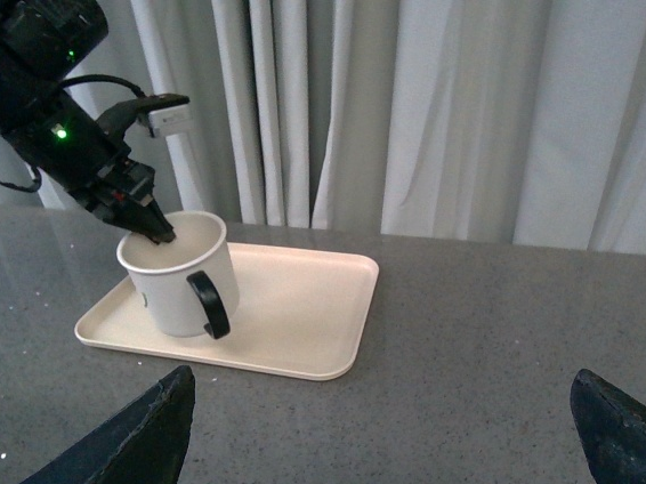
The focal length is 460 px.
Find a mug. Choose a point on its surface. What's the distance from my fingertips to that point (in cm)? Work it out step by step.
Where the fingertips would meet: at (381, 381), depth ~ 10.0 cm
Mug: at (184, 280), depth ~ 40.9 cm
Ahead = object depth - fingertip depth = 40.9 - 10.0 = 30.9 cm
Right of the fingertips ~ -15.4 cm
Down from the fingertips ~ -2.2 cm
Total distance = sqrt(ahead**2 + right**2 + down**2) = sqrt(30.9**2 + (-15.4)**2 + (-2.2)**2) = 34.6 cm
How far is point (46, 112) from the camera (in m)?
0.321
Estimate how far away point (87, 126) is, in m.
0.342
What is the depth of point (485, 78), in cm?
52.7
